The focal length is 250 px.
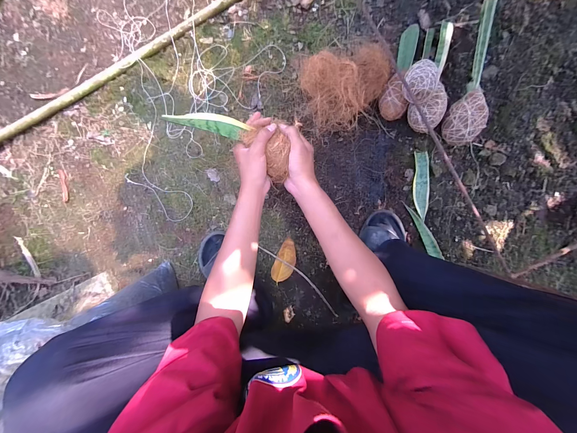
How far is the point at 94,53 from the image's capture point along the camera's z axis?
659mm

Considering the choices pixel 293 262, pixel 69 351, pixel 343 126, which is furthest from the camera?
pixel 293 262

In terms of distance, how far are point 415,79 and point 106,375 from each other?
0.675 metres

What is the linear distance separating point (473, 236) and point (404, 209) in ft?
0.578

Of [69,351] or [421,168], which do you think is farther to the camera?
[421,168]

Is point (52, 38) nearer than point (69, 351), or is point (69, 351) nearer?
point (69, 351)

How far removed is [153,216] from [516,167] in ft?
2.997

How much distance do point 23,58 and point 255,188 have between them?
81.0 cm

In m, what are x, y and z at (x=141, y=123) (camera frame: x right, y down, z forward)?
(-0.390, -0.247, 0.662)

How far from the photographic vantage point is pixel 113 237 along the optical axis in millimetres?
674

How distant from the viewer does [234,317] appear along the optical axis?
1.224 feet

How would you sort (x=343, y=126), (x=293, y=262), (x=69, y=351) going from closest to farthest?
(x=69, y=351) < (x=343, y=126) < (x=293, y=262)

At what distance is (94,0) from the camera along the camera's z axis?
25.75 inches

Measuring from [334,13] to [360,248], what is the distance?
60.2 cm

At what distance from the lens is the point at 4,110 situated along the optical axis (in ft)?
2.248

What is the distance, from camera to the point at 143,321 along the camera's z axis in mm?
351

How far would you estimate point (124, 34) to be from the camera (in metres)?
0.649

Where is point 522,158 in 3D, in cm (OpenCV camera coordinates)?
(55.9, -13.8, 59.6)

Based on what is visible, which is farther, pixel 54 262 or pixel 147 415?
pixel 54 262

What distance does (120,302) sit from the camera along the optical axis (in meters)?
0.521

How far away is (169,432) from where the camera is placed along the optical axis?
0.210 meters

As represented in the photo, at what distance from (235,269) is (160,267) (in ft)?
1.167

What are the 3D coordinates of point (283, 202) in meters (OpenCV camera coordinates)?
(-0.012, -0.035, 0.643)
